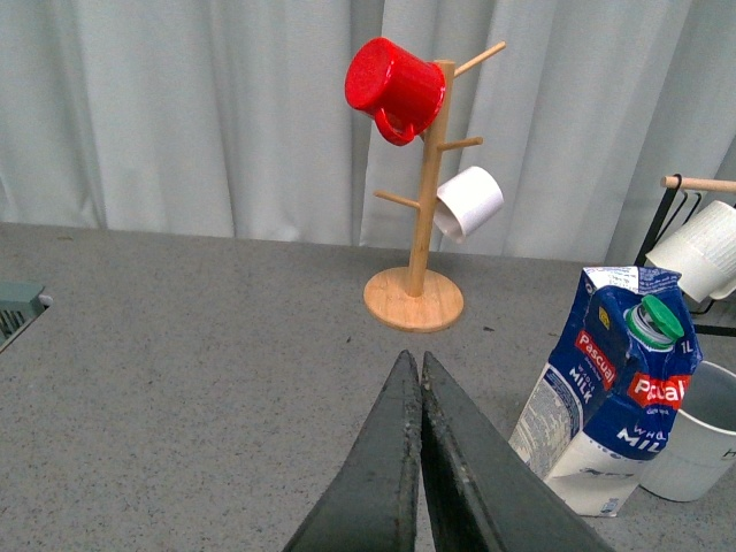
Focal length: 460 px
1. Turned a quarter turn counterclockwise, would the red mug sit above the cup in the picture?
No
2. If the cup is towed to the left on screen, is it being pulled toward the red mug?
Yes
